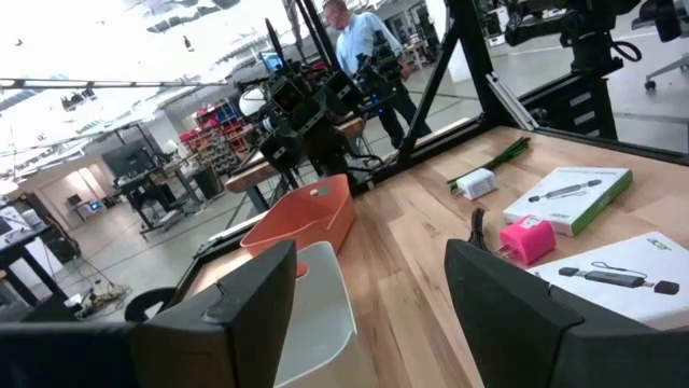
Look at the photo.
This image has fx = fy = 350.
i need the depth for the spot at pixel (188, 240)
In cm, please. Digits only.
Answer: 394.6
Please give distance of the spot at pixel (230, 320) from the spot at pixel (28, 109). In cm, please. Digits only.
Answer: 561.1
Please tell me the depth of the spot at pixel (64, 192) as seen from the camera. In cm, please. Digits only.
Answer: 436.8
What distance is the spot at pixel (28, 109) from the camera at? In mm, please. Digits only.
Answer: 4092
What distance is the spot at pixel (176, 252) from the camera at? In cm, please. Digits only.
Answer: 379.1
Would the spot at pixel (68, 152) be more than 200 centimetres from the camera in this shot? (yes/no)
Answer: yes
